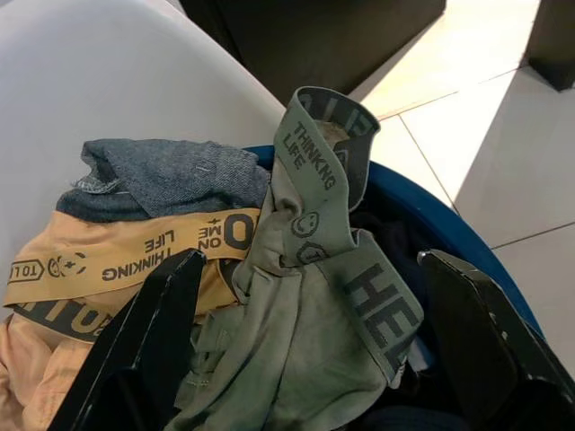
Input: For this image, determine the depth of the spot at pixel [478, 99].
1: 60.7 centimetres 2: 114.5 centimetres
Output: 2
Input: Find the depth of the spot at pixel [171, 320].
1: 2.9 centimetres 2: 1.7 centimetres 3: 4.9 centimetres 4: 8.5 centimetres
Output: 4
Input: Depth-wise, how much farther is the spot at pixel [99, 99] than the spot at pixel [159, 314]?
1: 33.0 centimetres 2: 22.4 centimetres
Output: 2
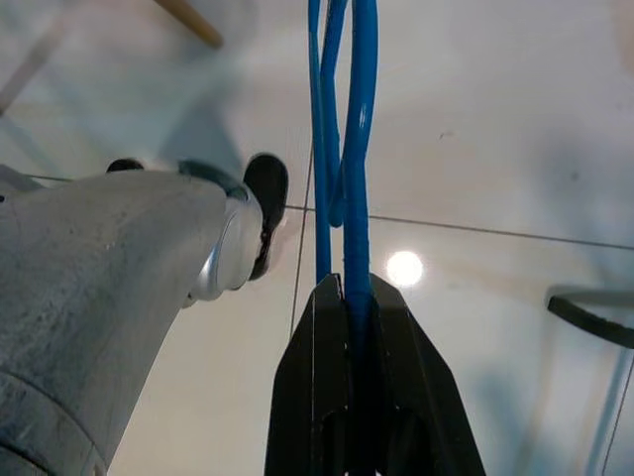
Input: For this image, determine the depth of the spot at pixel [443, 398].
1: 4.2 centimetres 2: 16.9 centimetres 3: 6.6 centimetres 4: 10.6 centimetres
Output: 3
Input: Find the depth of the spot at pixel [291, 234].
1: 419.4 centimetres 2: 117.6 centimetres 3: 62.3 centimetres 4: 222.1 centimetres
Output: 3
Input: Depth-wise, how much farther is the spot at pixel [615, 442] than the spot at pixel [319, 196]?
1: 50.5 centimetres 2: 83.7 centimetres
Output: 1
